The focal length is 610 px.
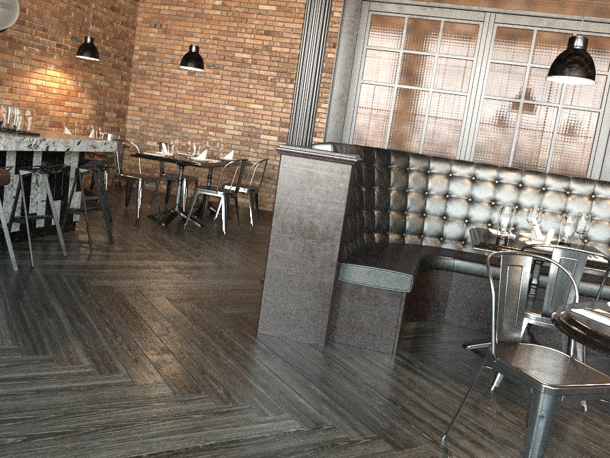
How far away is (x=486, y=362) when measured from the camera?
2518 millimetres

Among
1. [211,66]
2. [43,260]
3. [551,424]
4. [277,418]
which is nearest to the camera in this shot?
[551,424]

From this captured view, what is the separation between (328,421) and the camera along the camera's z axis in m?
2.69

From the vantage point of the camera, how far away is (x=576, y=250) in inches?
122

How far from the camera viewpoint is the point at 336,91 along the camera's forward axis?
5490 mm

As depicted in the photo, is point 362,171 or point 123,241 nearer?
point 362,171

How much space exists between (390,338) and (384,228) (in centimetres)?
123

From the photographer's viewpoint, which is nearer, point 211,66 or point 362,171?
point 362,171

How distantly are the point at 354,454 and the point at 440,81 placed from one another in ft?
12.2

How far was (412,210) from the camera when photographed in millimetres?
4810

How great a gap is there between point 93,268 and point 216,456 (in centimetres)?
273

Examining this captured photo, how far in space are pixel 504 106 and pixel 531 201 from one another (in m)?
0.94

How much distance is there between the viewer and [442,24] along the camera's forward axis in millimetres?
5193

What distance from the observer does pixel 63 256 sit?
4864 mm

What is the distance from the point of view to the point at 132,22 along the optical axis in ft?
30.5

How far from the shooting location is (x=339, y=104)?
5498mm

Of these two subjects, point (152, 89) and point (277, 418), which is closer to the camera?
point (277, 418)

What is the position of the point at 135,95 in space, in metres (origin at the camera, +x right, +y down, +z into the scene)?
(-2.68, -2.11, 9.57)

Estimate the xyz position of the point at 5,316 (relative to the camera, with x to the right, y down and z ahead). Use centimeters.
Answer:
(-167, 49, 338)

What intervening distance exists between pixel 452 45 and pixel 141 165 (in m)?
5.96

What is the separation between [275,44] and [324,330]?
6.31 meters

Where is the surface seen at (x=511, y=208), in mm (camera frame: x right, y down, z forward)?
(1293, -131, 3791)

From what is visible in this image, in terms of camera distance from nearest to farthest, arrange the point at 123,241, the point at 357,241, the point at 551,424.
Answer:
the point at 551,424, the point at 357,241, the point at 123,241
